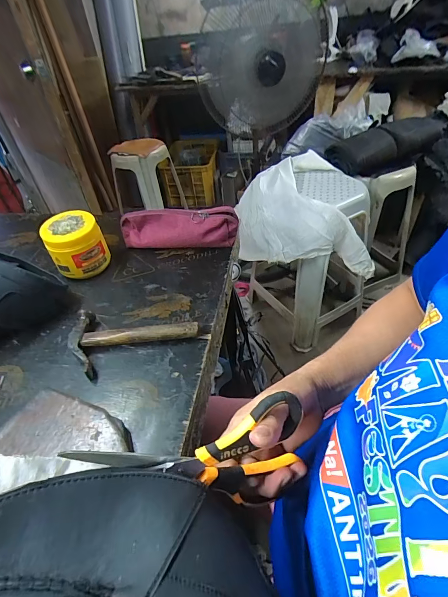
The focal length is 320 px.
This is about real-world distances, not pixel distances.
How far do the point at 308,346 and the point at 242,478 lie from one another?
1.101 metres

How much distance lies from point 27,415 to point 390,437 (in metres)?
0.385

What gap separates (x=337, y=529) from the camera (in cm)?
23.3

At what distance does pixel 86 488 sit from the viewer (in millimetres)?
211

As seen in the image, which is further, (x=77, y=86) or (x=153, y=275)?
(x=77, y=86)

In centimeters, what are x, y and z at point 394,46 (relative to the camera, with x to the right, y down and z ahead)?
(72.3, -107.2, 136.3)

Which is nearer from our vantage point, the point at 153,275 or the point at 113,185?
the point at 153,275

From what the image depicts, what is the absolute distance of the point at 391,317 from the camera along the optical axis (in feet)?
1.201

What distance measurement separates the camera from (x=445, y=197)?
1.525 meters

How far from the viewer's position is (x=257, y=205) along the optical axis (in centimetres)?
109.2

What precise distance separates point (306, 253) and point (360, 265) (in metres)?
0.195

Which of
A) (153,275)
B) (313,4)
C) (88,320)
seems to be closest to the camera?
(88,320)

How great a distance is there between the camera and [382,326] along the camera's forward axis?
36.1 centimetres

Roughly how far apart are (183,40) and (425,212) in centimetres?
188.3

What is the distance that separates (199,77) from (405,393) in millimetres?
1986

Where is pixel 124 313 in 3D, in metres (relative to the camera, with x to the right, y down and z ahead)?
(-0.161, 0.025, 0.518)

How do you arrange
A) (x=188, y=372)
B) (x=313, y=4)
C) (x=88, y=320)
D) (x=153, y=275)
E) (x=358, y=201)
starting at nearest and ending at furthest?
(x=188, y=372) → (x=88, y=320) → (x=153, y=275) → (x=358, y=201) → (x=313, y=4)

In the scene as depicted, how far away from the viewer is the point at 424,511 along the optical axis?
175mm

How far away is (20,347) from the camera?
1.594 feet

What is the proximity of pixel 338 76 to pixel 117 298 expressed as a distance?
1482mm

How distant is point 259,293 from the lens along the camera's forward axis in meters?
1.475

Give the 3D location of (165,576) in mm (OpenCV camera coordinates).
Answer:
(-33, 157, 182)

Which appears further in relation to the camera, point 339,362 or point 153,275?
point 153,275
